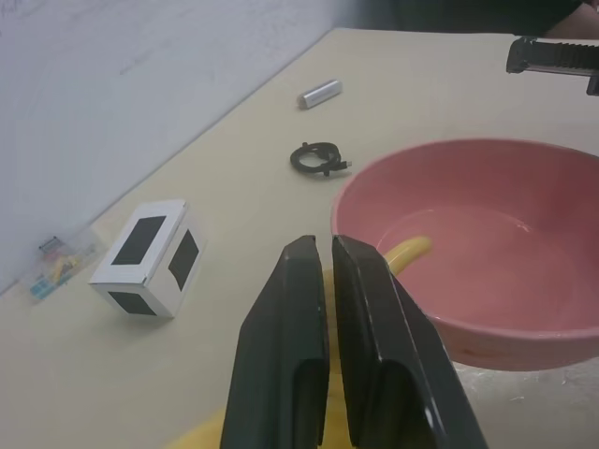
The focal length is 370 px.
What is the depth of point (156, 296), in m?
0.366
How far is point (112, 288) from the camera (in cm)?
36.8
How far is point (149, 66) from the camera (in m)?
0.581
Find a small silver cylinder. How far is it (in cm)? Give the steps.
Pixel: (319, 92)
Opposite edges: (297, 105), (342, 83)
Apparent size = sqrt((342 - 297)**2 + (105 - 83)**2) = 50 px
Real size ~ 8.8 cm
Distance from the camera = focal length * real size / apparent size = 370 * 8.8 / 50 = 65.1 cm
